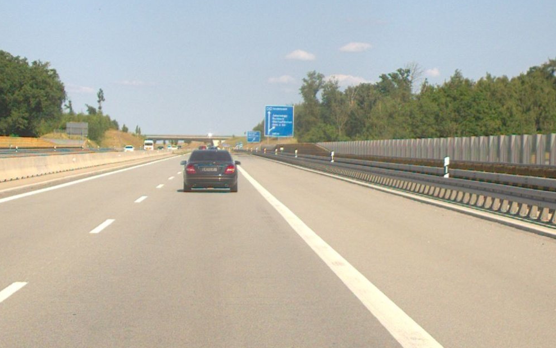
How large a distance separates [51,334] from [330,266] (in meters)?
8.86

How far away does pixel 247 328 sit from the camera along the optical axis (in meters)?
16.1

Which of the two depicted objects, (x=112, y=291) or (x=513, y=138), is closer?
(x=112, y=291)

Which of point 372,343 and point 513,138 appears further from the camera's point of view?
point 513,138

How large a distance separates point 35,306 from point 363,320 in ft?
10.8

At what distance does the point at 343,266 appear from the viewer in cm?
2392

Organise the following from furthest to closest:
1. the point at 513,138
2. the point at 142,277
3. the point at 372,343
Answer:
the point at 513,138 > the point at 142,277 > the point at 372,343

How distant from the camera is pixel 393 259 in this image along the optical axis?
25345 millimetres

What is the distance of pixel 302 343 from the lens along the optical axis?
1491cm

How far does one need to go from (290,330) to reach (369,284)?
513cm

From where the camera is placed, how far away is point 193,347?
14.5 meters

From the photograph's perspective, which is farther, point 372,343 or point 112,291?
point 112,291

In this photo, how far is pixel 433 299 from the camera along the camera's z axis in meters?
18.9

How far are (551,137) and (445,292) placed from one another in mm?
28881

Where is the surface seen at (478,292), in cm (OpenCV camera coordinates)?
(206, 121, 1985)

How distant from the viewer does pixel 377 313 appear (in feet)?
57.3

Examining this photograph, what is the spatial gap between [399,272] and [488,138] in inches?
1409

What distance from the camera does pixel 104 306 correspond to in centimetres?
1816

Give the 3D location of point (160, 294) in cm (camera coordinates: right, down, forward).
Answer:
(-118, 121, 1935)

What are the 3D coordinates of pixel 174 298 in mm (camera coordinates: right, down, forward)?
(-1025, 1226, 19107)

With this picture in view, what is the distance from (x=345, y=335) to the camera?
15.5 metres

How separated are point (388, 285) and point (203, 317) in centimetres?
397

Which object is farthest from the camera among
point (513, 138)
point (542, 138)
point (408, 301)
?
point (513, 138)
